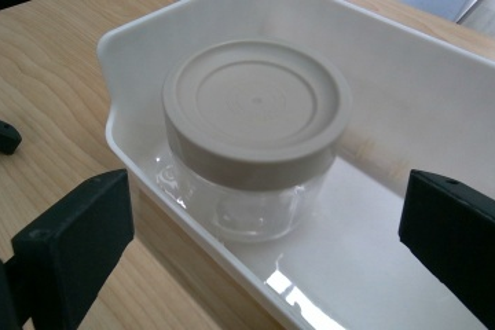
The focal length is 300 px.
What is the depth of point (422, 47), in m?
0.155
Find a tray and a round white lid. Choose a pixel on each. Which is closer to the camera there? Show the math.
Tray: pixel (334, 278), depth ~ 16.8 cm
Round white lid: pixel (256, 96), depth ~ 13.1 cm
Compare the depths: 13.1 < 16.8
Closer to the camera: round white lid
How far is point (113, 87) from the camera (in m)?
0.158
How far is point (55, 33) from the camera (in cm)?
30.9
